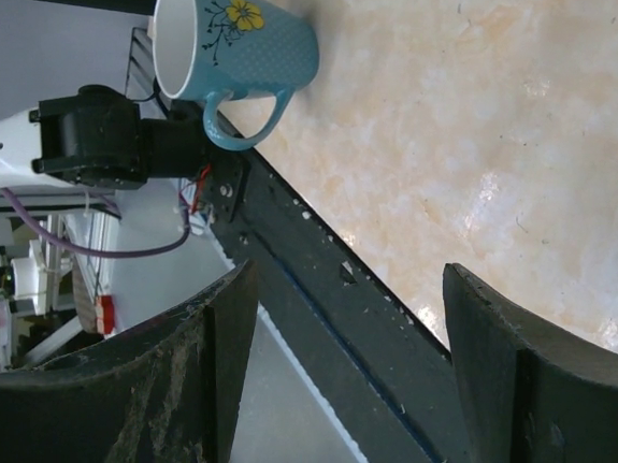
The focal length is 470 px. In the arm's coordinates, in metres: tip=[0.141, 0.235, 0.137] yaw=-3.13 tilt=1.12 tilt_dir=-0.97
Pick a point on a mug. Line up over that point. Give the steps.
Mug: pixel (233, 46)
Where the gripper would land: (542, 247)
Offset right in the image ≈ -0.170 m
Offset up in the image ≈ 0.122 m
Image right, in the arm's axes = (cos(yaw), sin(yaw)) = (cos(-3.13), sin(-3.13)) = (-1.000, -0.012)
Image up, in the arm's axes = (-sin(yaw), cos(yaw)) = (0.012, -1.000)
Move = offset right * image right + offset up * image up = -0.170 * (-1.000, -0.012) + 0.122 * (0.012, -1.000) = (0.171, -0.120) m
Goal = tip + move = (0.141, 0.235) + (0.171, -0.120) = (0.312, 0.115) m
Distance to move = sqrt(0.171^2 + (-0.120)^2) = 0.209 m
Lined up to begin with (within 0.02 m)? 0.209 >= 0.02, so no
